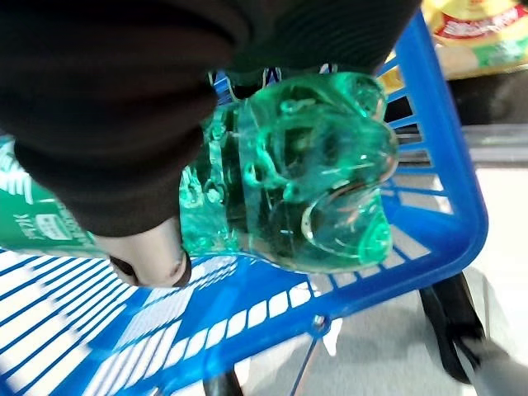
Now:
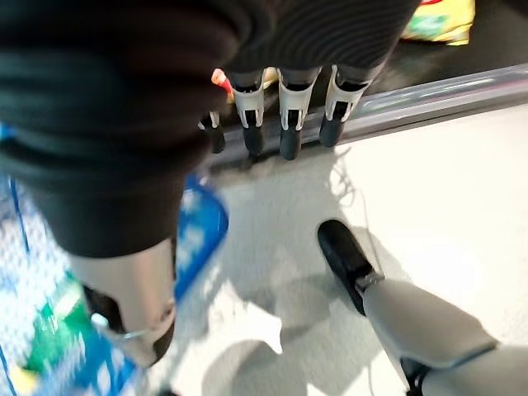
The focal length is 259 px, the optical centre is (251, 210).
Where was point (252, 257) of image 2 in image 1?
hidden
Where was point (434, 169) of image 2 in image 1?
out of view
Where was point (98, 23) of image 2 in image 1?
on the gripper
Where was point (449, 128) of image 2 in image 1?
out of view
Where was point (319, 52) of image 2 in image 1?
on the gripper
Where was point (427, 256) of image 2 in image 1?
out of view
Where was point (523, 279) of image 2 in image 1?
out of view
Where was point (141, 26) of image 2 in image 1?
on the gripper
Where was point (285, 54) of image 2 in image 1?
on the gripper
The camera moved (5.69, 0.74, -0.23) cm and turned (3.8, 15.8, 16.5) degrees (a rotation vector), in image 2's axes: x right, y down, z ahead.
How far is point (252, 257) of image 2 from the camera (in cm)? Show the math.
Same point in image 1: hidden, so can't triangulate
Depth by eye ≈ 60.0 cm
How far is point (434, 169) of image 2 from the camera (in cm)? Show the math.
Same point in image 1: out of view, so can't triangulate
Depth by eye ≈ 58.3 cm
